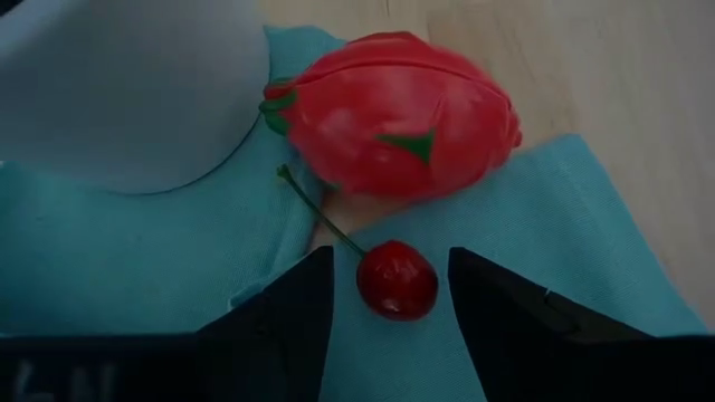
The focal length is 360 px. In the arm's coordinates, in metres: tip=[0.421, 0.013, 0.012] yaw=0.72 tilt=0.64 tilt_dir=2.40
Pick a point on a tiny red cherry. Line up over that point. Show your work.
Tiny red cherry: pixel (398, 278)
Going straight down, the gripper lands at: (393, 268)
Gap right in the picture ≈ 0.001 m
Gap up in the picture ≈ -0.005 m
Picture right, in the arm's axes = (cos(yaw), sin(yaw)) = (cos(0.72), sin(0.72)) = (0.752, 0.659)
Picture up, in the arm's axes = (-sin(yaw), cos(yaw)) = (-0.659, 0.752)
Move = gap right × picture right + gap up × picture up = 0.001 × (0.752, 0.659) + (-0.005) × (-0.659, 0.752) = (0.004, -0.003) m
New position = tip + move = (0.421, 0.013) + (0.004, -0.003) = (0.425, 0.010) m
Length of the move = √(0.004² + (-0.003)²) = 0.005 m
Lined up before moving (within 0.02 m)? 0.005 < 0.02, so yes
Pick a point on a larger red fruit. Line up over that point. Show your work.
Larger red fruit: pixel (390, 117)
Going straight down, the gripper lands at: (393, 268)
Gap right in the picture ≈ 0.000 m
Gap up in the picture ≈ 0.032 m
Picture right, in the arm's axes = (cos(yaw), sin(yaw)) = (cos(0.72), sin(0.72)) = (0.752, 0.659)
Picture up, in the arm's axes = (-sin(yaw), cos(yaw)) = (-0.659, 0.752)
Move = gap right × picture right + gap up × picture up = 0.000 × (0.752, 0.659) + 0.032 × (-0.659, 0.752) = (-0.021, 0.024) m
New position = tip + move = (0.421, 0.013) + (-0.021, 0.024) = (0.400, 0.037) m
Length of the move = √((-0.021)² + 0.024²) = 0.032 m
Lined up before moving (within 0.02 m)? 0.032 ≥ 0.02, so no
